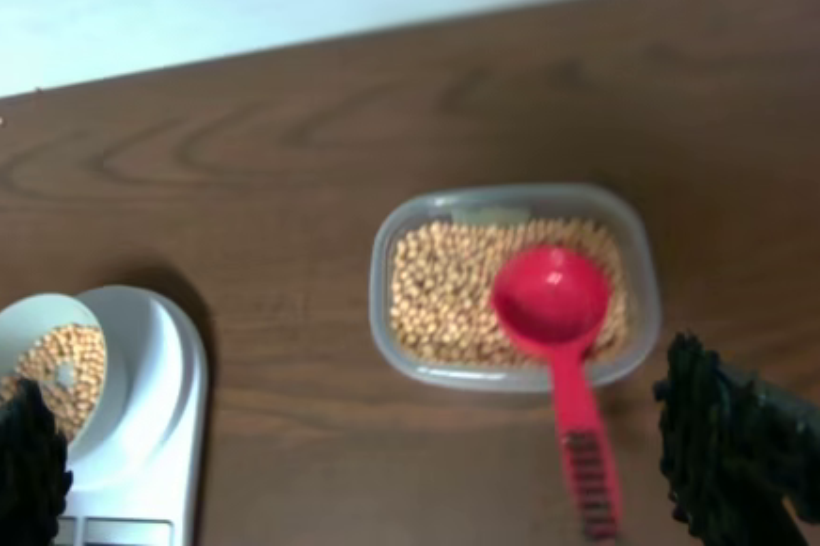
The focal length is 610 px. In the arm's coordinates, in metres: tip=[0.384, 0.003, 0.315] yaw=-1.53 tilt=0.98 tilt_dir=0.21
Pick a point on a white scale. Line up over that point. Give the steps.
White scale: at (132, 490)
Spot straight below the gripper: (472, 526)
Gap right in the picture ≈ -0.220 m
Gap up in the picture ≈ 0.021 m
Picture right, in the arm's axes = (cos(yaw), sin(yaw)) = (cos(-1.53), sin(-1.53)) = (0.041, -0.999)
Picture up, in the arm's axes = (-sin(yaw), cos(yaw)) = (0.999, 0.041)
Move = gap right × picture right + gap up × picture up = -0.220 × (0.041, -0.999) + 0.021 × (0.999, 0.041) = (0.012, 0.221) m
Goal = tip + move = (0.384, 0.003) + (0.012, 0.221) = (0.396, 0.224) m
Length of the move = √(0.012² + 0.221²) = 0.221 m
Lined up before the move (within 0.02 m)? 0.221 ≥ 0.02, so no
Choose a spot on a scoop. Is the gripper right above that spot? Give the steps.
Scoop: at (551, 290)
Spot straight below the gripper: (472, 526)
Gap right in the picture ≈ 0.063 m
Gap up in the picture ≈ 0.123 m
Picture right, in the arm's axes = (cos(yaw), sin(yaw)) = (cos(-1.53), sin(-1.53)) = (0.041, -0.999)
Picture up, in the arm's axes = (-sin(yaw), cos(yaw)) = (0.999, 0.041)
Move = gap right × picture right + gap up × picture up = 0.063 × (0.041, -0.999) + 0.123 × (0.999, 0.041) = (0.125, -0.058) m
Goal = tip + move = (0.384, 0.003) + (0.125, -0.058) = (0.509, -0.055) m
Length of the move = √(0.125² + (-0.058)²) = 0.138 m
Lined up (within 0.02 m)? 0.138 ≥ 0.02, so no
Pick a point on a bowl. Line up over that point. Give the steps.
Bowl: at (32, 317)
Spot straight below the gripper: (472, 526)
Gap right in the picture ≈ -0.290 m
Gap up in the picture ≈ 0.130 m
Picture right, in the arm's axes = (cos(yaw), sin(yaw)) = (cos(-1.53), sin(-1.53)) = (0.041, -0.999)
Picture up, in the arm's axes = (-sin(yaw), cos(yaw)) = (0.999, 0.041)
Move = gap right × picture right + gap up × picture up = -0.290 × (0.041, -0.999) + 0.130 × (0.999, 0.041) = (0.118, 0.295) m
Goal = tip + move = (0.384, 0.003) + (0.118, 0.295) = (0.502, 0.298) m
Length of the move = √(0.118² + 0.295²) = 0.318 m
Lined up before the move (within 0.02 m)? 0.318 ≥ 0.02, so no
